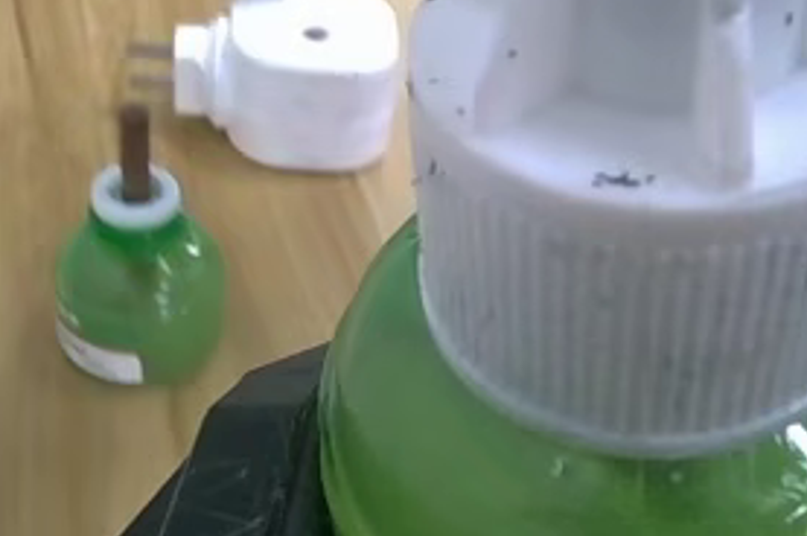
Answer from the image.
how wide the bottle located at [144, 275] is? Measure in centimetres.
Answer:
~4cm
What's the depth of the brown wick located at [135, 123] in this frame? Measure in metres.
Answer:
~0.28m
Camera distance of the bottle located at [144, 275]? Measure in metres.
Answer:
~0.30m
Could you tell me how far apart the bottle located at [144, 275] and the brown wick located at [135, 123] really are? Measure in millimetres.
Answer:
~42mm
